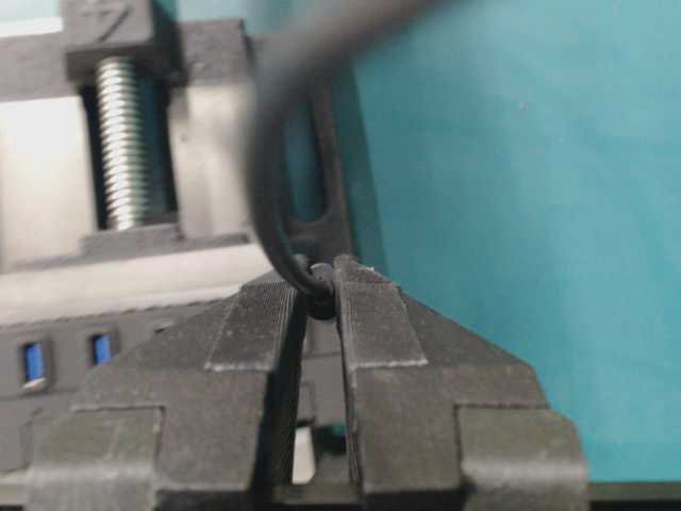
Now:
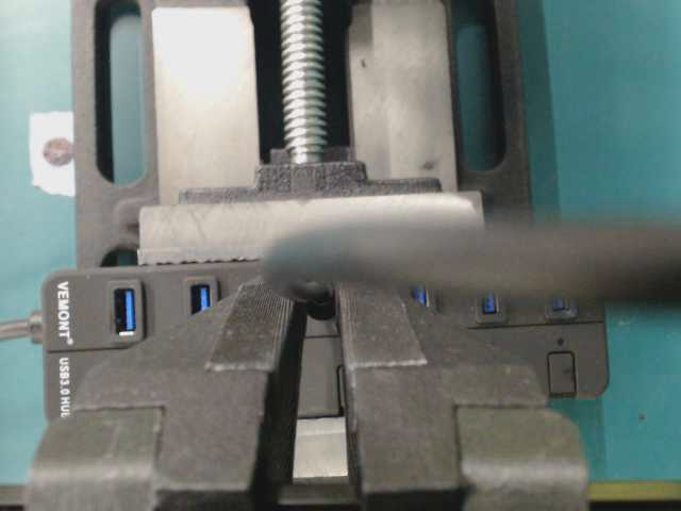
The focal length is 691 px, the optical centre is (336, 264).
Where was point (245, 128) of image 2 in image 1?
[79, 202]
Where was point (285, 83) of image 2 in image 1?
[106, 160]
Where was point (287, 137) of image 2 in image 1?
[109, 208]
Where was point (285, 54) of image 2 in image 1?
[105, 135]
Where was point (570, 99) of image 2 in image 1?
[386, 154]
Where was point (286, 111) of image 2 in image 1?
[108, 184]
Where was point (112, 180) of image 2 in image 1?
out of view
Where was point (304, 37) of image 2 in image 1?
[123, 120]
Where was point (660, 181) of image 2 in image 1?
[472, 219]
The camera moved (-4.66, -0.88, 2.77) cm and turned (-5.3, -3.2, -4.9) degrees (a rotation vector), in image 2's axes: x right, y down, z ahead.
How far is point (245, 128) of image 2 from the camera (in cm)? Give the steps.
Match in image 1: (79, 202)
Lens distortion: small
Without the rotation = (79, 202) rotated by (5.3, 3.2, 4.9) degrees = (128, 119)
Parallax in x = 128 - 245 = -117 px
Pixels from centre = 128 - 336 = -208 px
Depth = (focal length × move right - pixels from centre × move ahead) / parallax = (691 × (-4.66) - (-208) × 2.77) / (-117) = (-3220.06 - (-576.16)) / (-117) = -2643.9 / (-117) = 22.6 cm
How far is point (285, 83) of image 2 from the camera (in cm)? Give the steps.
Match in image 1: (106, 160)
Lens distortion: small
Without the rotation = (106, 160) rotated by (5.3, 3.2, 4.9) degrees = (156, 78)
Parallax in x = 156 - 285 = -129 px
Pixels from centre = 156 - 336 = -180 px
Depth = (focal length × move right - pixels from centre × move ahead) / parallax = (691 × (-4.66) - (-180) × 2.77) / (-129) = (-3220.06 - (-498.6)) / (-129) = -2721.46 / (-129) = 21.1 cm
